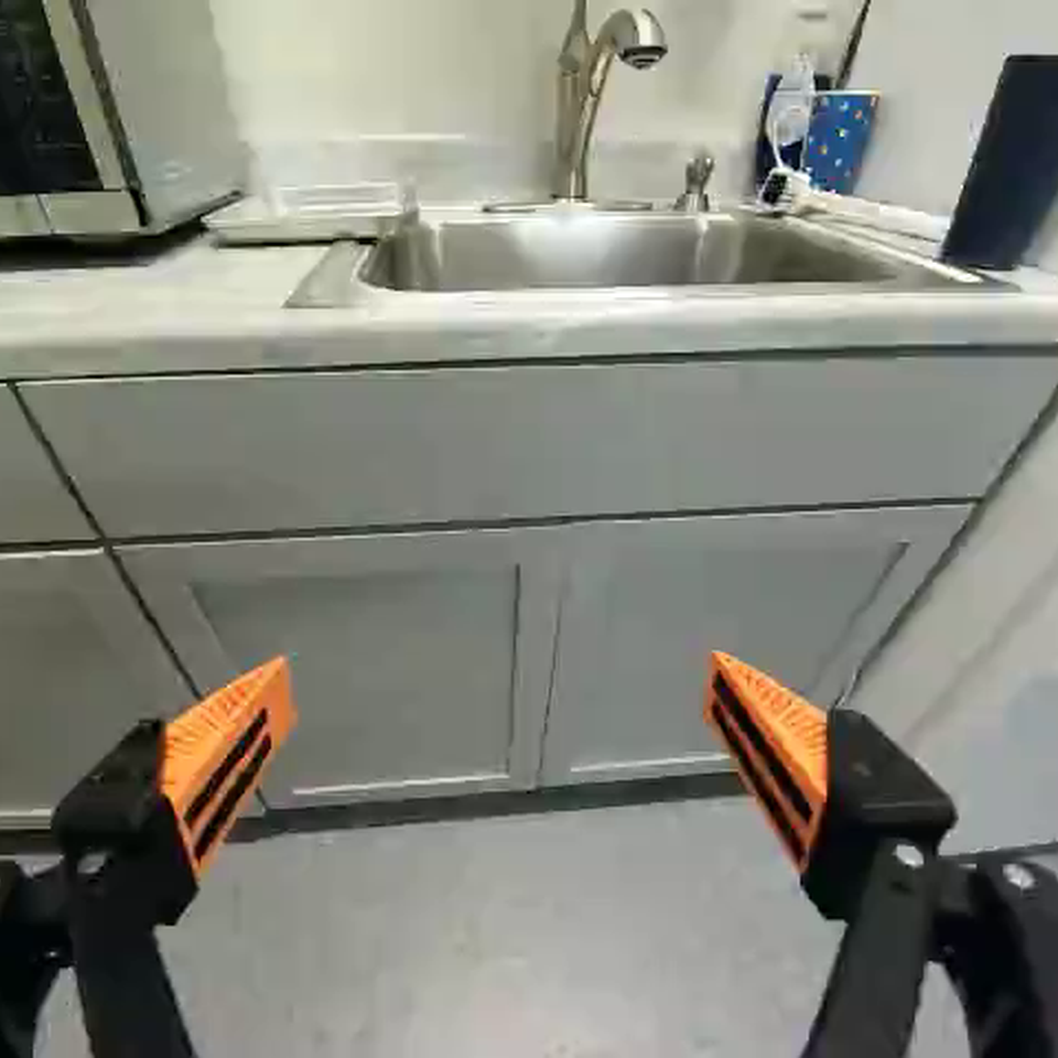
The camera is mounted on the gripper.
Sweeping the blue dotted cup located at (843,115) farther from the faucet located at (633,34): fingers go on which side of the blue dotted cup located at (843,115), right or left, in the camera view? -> left
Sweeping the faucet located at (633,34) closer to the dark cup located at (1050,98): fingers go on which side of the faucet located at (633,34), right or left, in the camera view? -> left
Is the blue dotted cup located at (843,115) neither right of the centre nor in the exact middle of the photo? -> no
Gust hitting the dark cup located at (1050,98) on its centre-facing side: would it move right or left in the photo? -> right
